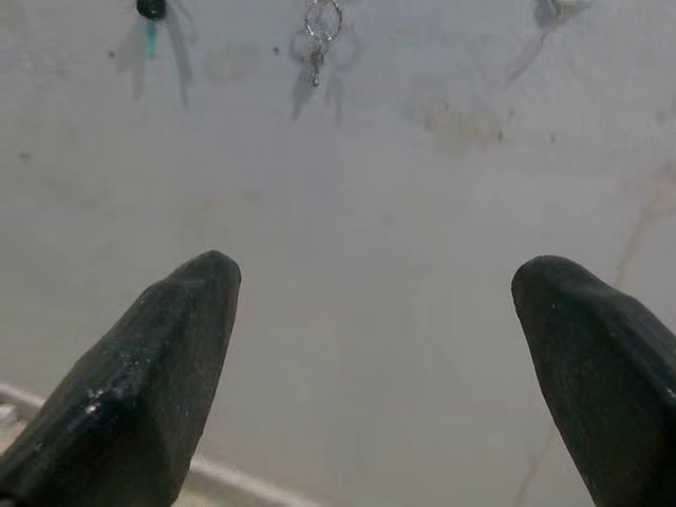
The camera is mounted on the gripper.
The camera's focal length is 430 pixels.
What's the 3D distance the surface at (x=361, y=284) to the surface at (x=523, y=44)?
Close to 0.35 meters.
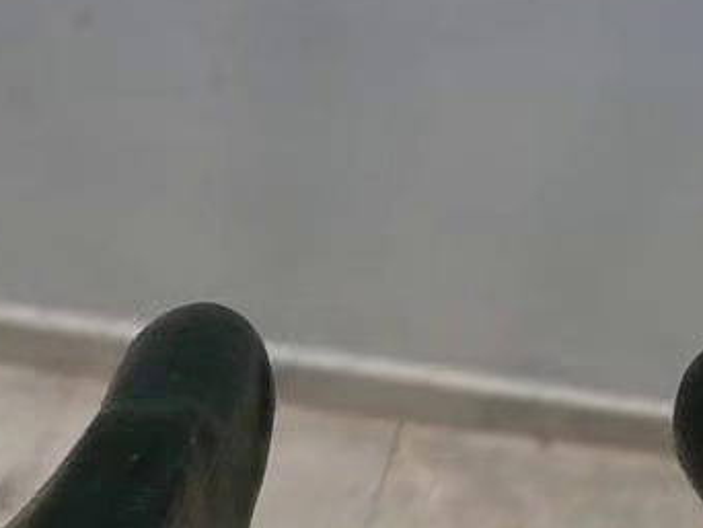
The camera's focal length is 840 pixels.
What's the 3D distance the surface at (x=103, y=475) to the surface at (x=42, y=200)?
Close to 0.81 meters.
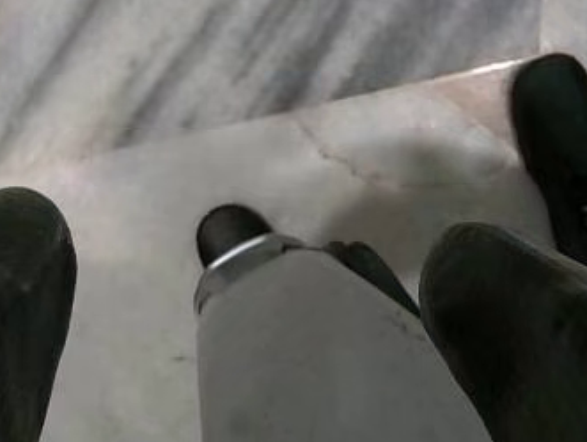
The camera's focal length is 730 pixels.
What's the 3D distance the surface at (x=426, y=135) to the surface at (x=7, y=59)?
Close to 0.37 meters.
